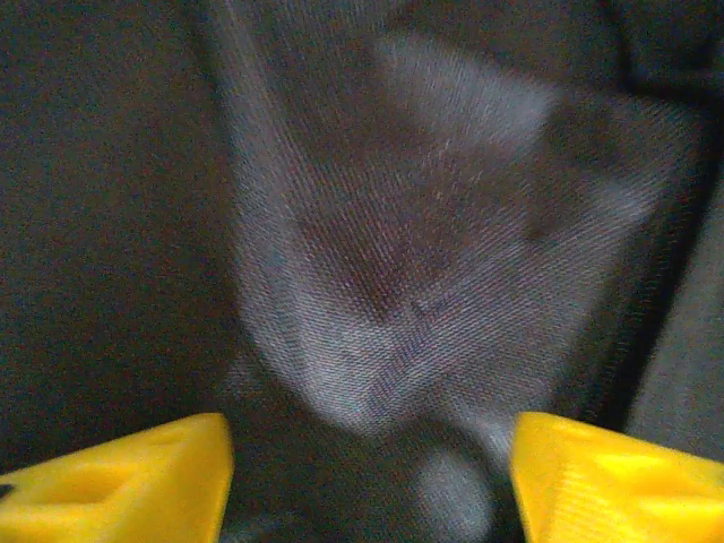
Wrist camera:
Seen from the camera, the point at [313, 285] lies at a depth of 11.0 centimeters.
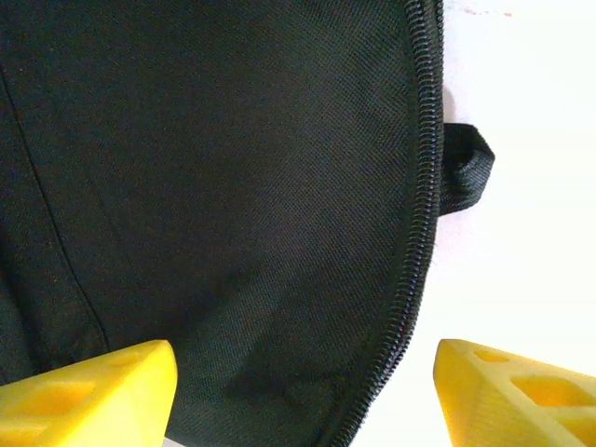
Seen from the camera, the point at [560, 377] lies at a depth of 7.0 centimeters.
